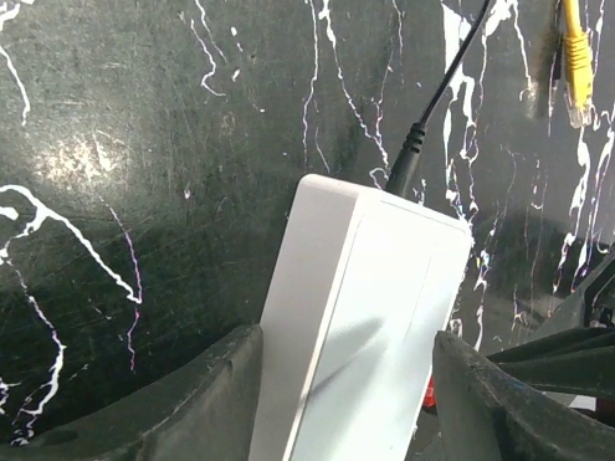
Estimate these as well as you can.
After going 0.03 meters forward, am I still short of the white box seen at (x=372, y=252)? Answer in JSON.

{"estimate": false}

